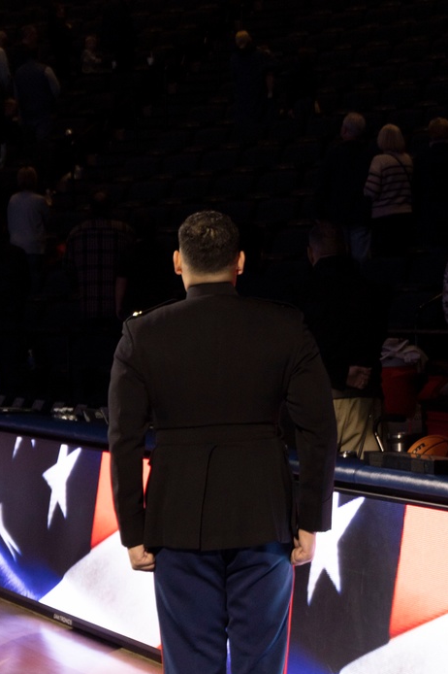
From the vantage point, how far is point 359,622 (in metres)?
4.81

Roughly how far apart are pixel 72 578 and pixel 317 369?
3.08m

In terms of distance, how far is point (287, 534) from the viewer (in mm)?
3816

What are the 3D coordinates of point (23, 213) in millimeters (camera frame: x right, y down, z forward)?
(-1572, -968, 12480)

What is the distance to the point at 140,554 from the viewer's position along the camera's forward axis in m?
3.80

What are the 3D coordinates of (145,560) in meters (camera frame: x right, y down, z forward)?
(-0.18, 0.52, 3.81)

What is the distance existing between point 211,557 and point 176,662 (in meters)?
0.27

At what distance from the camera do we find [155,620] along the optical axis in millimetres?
5972

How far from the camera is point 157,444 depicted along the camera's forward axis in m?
3.83

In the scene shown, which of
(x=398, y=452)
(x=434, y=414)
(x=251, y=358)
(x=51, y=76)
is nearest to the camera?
(x=251, y=358)

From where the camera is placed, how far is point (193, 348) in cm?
376

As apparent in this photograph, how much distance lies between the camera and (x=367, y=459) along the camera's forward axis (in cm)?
508

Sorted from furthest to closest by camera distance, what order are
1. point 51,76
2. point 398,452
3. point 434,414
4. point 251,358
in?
point 51,76 → point 434,414 → point 398,452 → point 251,358

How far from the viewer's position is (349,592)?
4.87m

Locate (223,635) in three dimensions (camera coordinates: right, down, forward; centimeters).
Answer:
(0, 71, 389)

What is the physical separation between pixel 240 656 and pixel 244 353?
0.73 metres

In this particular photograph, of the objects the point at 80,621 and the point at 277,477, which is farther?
the point at 80,621

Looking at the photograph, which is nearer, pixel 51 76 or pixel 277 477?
pixel 277 477

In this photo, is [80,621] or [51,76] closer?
[80,621]

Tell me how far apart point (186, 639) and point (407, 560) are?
3.22 feet

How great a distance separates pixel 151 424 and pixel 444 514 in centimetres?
100

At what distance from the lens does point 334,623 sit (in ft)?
16.2

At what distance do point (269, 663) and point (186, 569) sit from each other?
0.99 feet
